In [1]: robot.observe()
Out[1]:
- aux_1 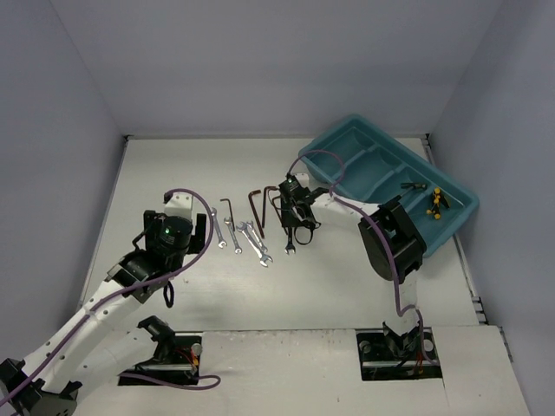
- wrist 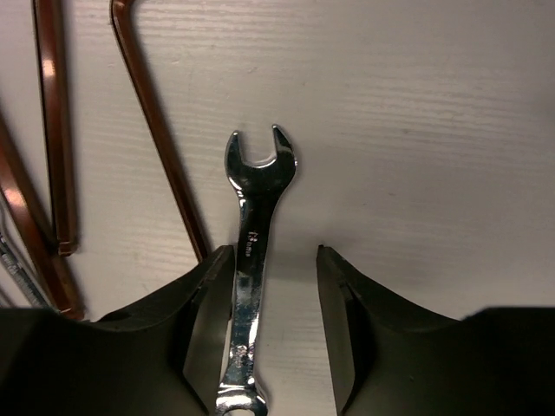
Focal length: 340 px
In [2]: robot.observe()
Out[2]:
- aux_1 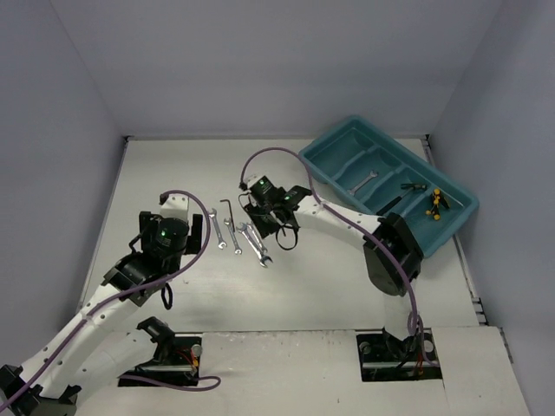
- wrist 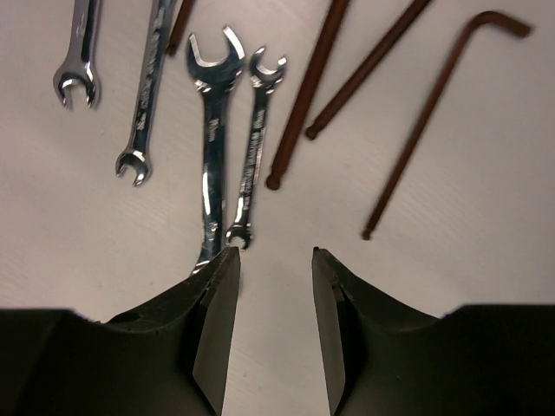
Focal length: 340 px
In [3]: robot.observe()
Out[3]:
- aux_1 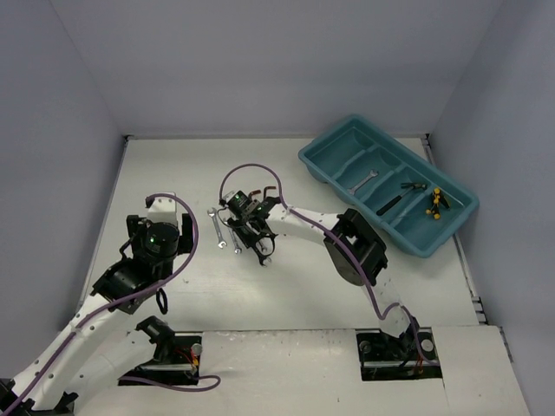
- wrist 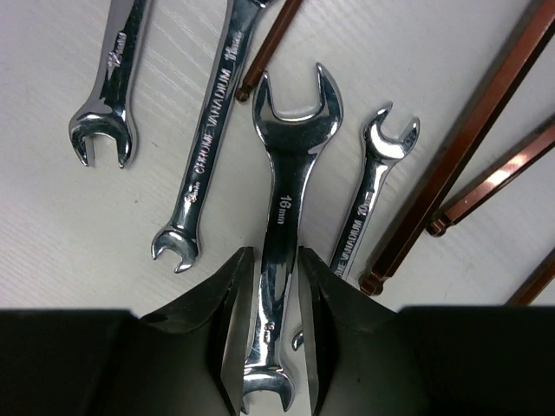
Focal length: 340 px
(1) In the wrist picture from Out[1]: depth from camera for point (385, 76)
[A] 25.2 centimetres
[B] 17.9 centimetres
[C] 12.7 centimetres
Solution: [C]
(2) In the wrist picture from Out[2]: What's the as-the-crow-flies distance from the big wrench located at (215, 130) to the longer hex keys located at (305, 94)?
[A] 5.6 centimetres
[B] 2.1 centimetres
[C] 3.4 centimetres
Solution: [A]
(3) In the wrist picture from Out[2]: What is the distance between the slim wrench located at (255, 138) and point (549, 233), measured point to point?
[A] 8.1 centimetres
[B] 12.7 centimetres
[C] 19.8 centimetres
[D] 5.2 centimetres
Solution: [C]
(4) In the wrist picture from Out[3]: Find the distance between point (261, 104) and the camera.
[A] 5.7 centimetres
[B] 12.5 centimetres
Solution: [B]
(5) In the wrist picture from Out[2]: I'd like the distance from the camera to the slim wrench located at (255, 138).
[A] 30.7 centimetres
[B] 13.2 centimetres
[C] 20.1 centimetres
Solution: [C]
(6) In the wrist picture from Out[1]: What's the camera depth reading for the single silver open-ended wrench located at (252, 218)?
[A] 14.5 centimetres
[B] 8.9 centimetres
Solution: [A]
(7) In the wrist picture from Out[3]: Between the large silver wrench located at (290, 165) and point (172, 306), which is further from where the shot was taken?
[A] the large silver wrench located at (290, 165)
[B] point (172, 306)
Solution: [A]
